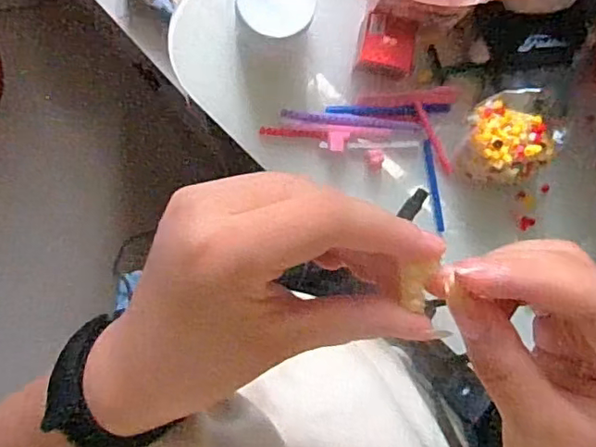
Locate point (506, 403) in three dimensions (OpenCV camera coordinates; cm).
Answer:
(7.6, 6.5, 20.7)

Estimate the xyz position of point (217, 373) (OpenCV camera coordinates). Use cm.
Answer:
(-3.0, 5.6, 20.8)

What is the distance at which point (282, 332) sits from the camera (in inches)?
7.98

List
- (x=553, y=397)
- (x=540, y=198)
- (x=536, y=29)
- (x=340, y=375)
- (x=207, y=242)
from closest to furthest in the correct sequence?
1. (x=207, y=242)
2. (x=553, y=397)
3. (x=340, y=375)
4. (x=536, y=29)
5. (x=540, y=198)

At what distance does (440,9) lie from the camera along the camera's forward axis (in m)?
0.583

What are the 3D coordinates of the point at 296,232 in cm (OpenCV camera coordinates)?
(-0.1, 0.3, 18.1)

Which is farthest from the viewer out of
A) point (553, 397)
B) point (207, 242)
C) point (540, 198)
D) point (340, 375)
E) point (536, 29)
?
point (540, 198)

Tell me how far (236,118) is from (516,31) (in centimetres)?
30.1

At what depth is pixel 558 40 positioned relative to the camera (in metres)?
0.588

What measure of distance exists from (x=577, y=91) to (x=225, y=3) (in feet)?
1.273

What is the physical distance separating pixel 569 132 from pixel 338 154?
0.857 ft

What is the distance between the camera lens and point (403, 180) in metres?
0.625

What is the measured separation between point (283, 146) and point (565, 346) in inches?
17.73

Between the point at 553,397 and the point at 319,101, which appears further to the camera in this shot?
the point at 319,101

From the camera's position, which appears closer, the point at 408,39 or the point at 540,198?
the point at 408,39

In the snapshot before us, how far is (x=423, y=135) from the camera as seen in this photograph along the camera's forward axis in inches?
24.46

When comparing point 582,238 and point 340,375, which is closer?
point 340,375

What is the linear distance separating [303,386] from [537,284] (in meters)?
0.198

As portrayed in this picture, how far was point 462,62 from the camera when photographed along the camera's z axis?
607 mm

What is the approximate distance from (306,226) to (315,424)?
180 mm

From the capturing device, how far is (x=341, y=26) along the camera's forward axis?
62.4 cm

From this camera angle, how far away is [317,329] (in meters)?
0.205

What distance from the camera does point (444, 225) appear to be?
0.632 m
